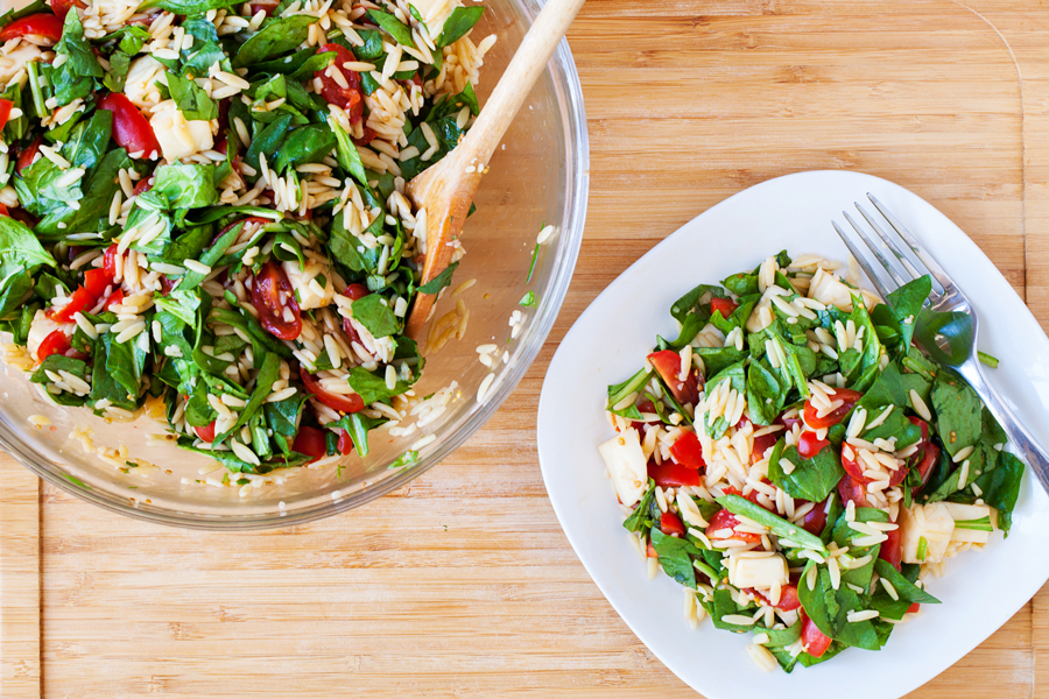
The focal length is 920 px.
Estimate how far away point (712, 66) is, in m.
0.407
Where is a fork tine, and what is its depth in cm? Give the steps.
Location: (914, 246)
Edges: (868, 192), (948, 287)
Apparent size = sqrt((948 - 868)**2 + (287 - 192)**2) = 124 px
True size ~ 5.3 cm
Distance = focal length * true size / apparent size = 920 * 5.3 / 124 = 39.3 cm
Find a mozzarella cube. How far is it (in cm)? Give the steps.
Location: (626, 465)
Edges: (620, 432), (633, 503)
Apparent size = sqrt((633 - 620)**2 + (503 - 432)**2) = 72 px
True size ~ 3.1 cm
Distance = focal length * true size / apparent size = 920 * 3.1 / 72 = 39.6 cm
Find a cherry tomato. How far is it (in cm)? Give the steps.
Location: (276, 302)
Edges: (263, 265), (288, 339)
Apparent size = sqrt((288 - 263)**2 + (339 - 265)**2) = 78 px
True size ~ 2.7 cm
Distance = focal length * true size / apparent size = 920 * 2.7 / 78 = 31.8 cm
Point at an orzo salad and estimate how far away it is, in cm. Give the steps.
Location: (805, 461)
Edges: (673, 308), (931, 601)
Apparent size = sqrt((931 - 673)**2 + (601 - 308)**2) = 390 px
True size ~ 16.1 cm
Distance = focal length * true size / apparent size = 920 * 16.1 / 390 = 38.0 cm
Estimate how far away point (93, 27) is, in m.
0.319
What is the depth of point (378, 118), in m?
0.330
